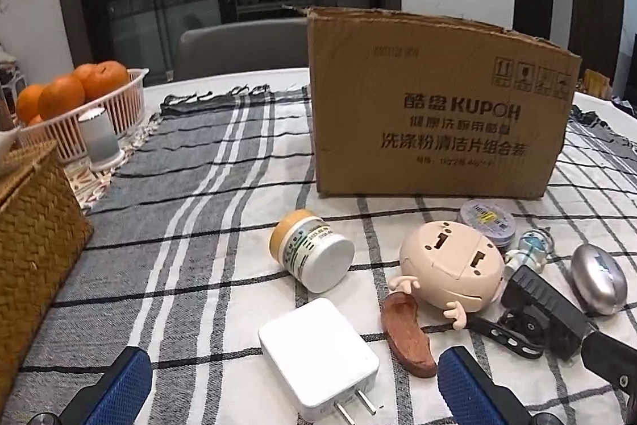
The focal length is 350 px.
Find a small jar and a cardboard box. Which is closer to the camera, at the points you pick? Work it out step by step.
Small jar: at (305, 247), depth ≈ 20.2 cm
Cardboard box: at (423, 106), depth ≈ 23.2 cm
Compare the depths: 20.2 < 23.2
Closer: small jar
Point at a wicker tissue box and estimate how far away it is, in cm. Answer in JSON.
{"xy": [37, 226], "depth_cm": 20.7}
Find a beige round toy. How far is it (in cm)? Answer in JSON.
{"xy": [451, 267], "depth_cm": 18.1}
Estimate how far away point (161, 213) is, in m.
0.299
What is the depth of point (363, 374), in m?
0.154
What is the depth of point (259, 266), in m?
0.242
